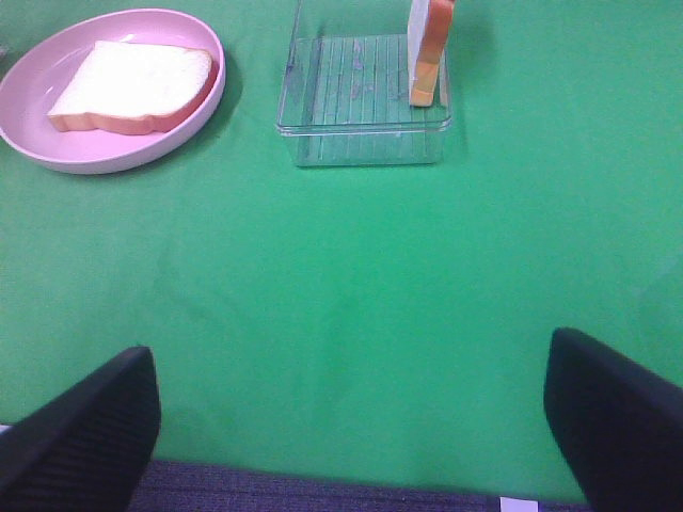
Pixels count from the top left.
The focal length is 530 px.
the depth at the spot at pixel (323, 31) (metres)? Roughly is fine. 0.53
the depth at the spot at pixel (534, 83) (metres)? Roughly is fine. 0.46
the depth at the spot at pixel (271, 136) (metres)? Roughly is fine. 0.46
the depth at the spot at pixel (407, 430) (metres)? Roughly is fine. 0.31
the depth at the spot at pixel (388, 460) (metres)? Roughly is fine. 0.30
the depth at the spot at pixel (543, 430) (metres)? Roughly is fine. 0.30
